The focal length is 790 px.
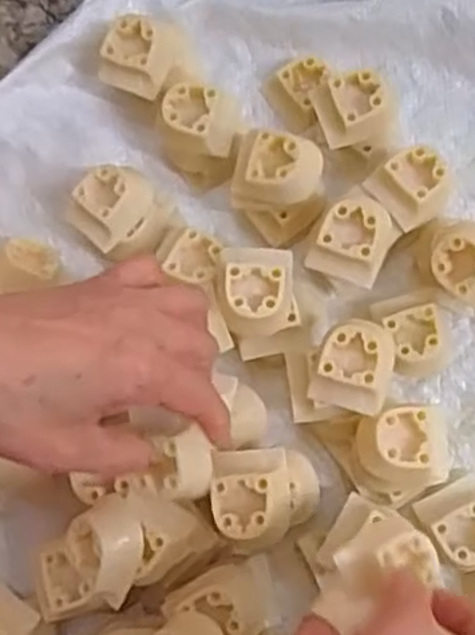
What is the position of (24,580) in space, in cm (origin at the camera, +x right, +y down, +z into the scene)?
(-11.6, 14.6, 46.5)

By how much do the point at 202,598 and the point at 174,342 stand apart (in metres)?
0.14

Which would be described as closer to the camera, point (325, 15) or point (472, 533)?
point (472, 533)

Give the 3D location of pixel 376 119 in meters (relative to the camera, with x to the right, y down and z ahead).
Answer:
(0.078, -0.110, 0.429)

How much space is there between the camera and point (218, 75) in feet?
1.59

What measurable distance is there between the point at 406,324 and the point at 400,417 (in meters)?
0.06

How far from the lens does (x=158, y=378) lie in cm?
30.7

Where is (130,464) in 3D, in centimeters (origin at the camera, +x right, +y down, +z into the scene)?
(-4.2, 6.0, 33.5)

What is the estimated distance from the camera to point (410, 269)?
46.0cm

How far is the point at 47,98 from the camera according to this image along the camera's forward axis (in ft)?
1.61

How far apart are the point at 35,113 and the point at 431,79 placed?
242mm

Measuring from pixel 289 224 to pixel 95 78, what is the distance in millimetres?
153

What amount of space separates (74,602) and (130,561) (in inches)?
1.89

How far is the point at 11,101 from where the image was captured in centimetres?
48.9

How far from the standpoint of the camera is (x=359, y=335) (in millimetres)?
393

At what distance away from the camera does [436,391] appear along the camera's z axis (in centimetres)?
44.4

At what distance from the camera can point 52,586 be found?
419 mm

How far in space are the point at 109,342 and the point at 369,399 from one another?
0.15 metres

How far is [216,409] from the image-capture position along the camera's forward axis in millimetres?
338
